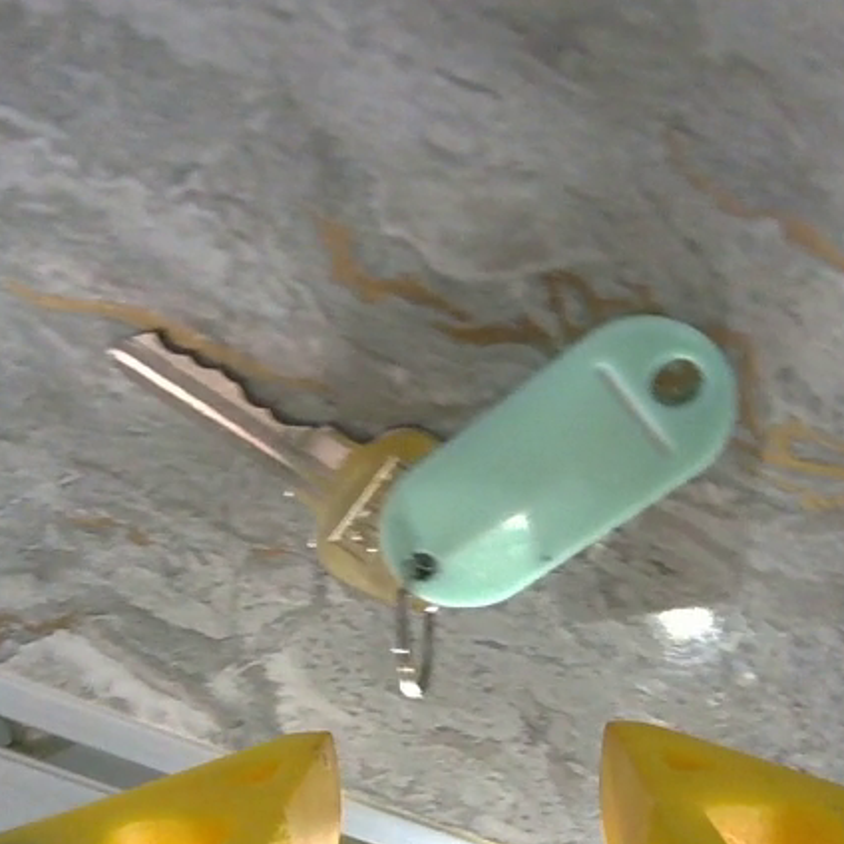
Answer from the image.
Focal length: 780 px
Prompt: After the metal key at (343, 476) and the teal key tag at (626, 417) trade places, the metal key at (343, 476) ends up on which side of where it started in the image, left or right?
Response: Right.

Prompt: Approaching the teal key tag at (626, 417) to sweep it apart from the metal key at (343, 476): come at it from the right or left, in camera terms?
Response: Left.

